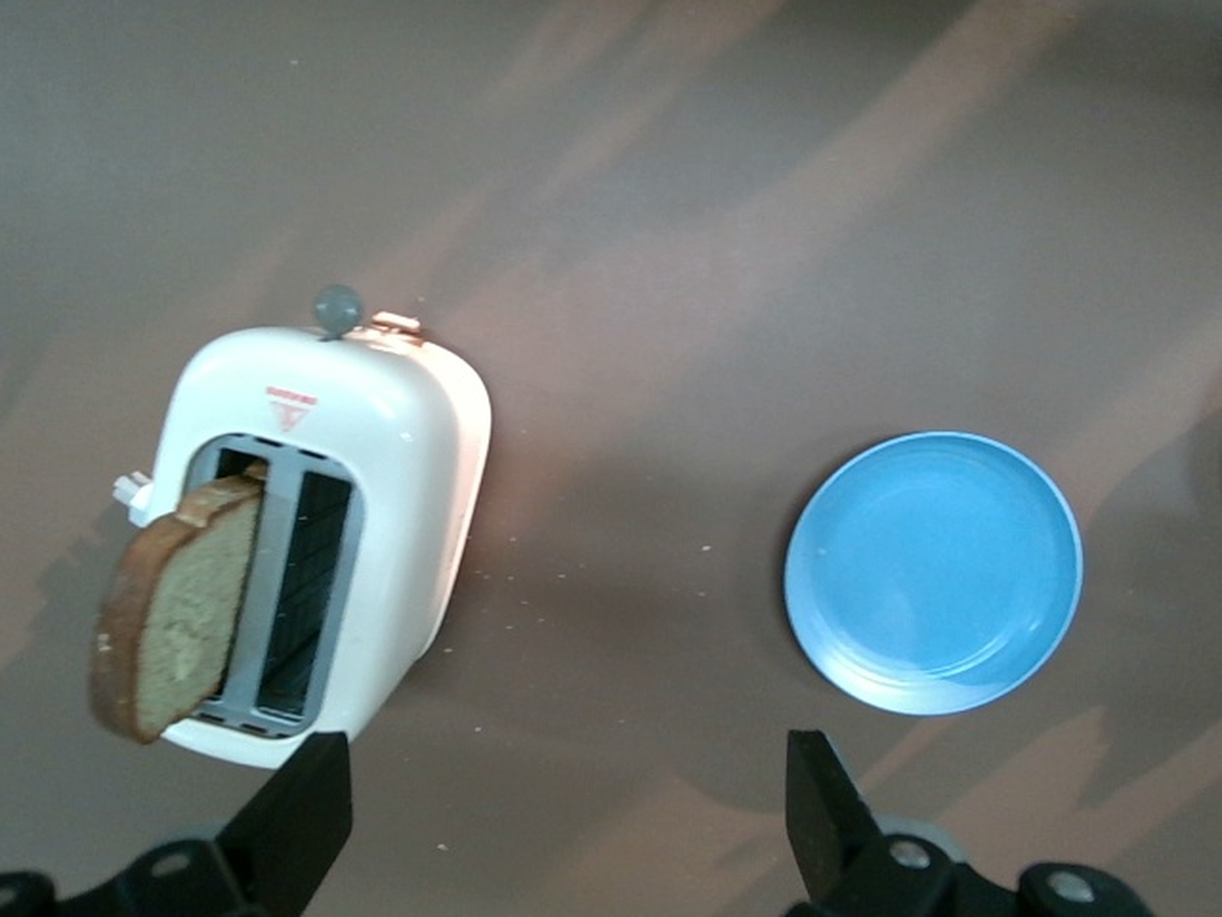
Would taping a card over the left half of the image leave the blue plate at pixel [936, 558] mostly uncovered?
yes
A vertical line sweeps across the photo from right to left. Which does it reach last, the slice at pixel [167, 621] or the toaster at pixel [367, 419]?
the slice
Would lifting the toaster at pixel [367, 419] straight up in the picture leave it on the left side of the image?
yes
